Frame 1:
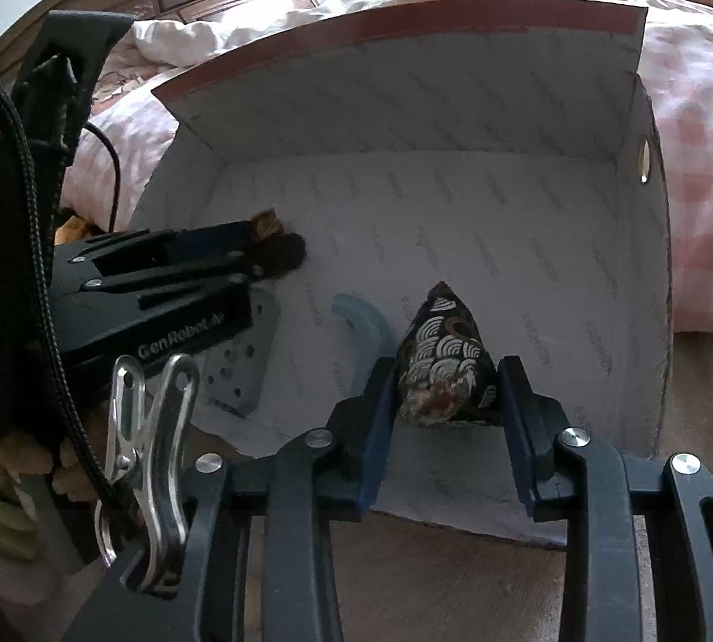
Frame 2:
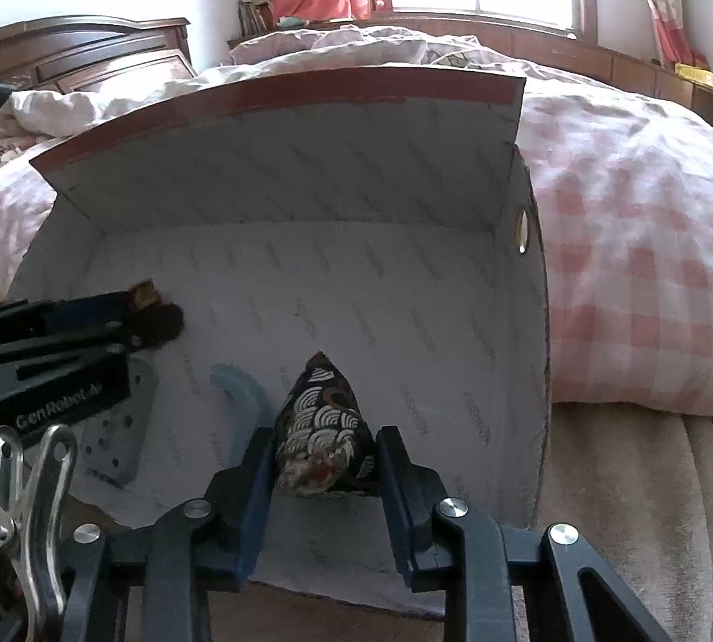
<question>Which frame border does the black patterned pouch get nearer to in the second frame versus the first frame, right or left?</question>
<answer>left</answer>
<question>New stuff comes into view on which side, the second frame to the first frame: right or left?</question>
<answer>left</answer>
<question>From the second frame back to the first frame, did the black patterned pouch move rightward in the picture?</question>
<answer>yes</answer>
